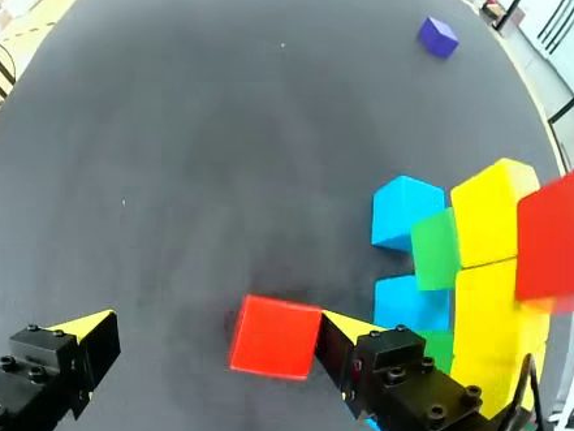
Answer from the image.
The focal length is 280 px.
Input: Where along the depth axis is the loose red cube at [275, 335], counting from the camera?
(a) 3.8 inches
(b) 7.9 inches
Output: (a) 3.8 inches
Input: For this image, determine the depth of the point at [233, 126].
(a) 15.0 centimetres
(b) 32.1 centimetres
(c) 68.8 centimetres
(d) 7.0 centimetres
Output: (a) 15.0 centimetres
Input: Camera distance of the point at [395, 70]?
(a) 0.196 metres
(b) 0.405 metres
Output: (a) 0.196 metres
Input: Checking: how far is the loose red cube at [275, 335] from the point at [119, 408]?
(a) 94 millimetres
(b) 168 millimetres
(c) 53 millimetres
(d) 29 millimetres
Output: (a) 94 millimetres
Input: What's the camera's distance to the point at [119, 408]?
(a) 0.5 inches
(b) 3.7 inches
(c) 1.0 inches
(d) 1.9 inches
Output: (b) 3.7 inches
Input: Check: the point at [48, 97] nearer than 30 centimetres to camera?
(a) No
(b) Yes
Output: (b) Yes
